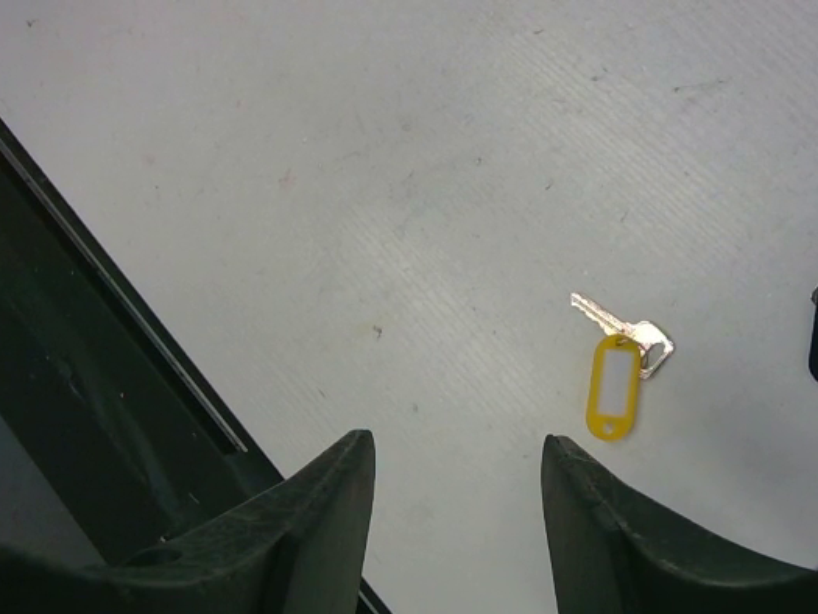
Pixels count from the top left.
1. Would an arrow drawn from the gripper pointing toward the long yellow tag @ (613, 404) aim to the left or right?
right
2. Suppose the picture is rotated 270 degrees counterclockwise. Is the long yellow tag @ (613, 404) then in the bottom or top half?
bottom
